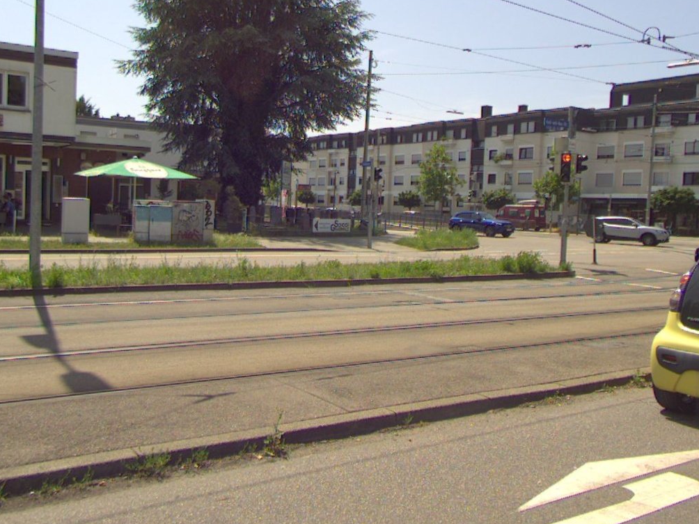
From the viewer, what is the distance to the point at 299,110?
36528 millimetres

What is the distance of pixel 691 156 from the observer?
69.1 metres

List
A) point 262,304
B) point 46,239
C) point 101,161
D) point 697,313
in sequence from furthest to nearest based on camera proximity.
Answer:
point 101,161
point 46,239
point 262,304
point 697,313

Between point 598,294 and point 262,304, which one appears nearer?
point 262,304

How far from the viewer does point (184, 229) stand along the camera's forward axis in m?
23.4

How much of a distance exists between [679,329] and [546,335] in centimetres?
299

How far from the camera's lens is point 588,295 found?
42.8ft

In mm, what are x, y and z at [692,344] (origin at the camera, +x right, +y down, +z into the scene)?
(2591, 597, 5631)

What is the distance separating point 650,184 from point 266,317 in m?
70.2

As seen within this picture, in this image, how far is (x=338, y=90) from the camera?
36.9m

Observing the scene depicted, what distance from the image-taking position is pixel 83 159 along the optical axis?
97.5 feet

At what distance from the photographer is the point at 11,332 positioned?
22.7ft

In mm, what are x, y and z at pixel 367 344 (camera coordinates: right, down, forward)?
(172, 860, 7639)

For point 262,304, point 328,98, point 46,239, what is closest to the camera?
point 262,304

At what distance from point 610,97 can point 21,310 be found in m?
79.4

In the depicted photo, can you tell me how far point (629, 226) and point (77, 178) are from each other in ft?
102

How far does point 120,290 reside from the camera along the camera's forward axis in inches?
409

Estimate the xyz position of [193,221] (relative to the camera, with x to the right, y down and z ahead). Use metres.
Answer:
(-5.51, -1.35, 23.60)

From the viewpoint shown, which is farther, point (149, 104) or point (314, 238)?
point (149, 104)

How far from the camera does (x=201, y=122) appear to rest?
3984 centimetres

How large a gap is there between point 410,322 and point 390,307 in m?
1.11

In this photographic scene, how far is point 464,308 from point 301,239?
16.5 m

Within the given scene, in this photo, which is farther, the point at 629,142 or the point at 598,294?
the point at 629,142
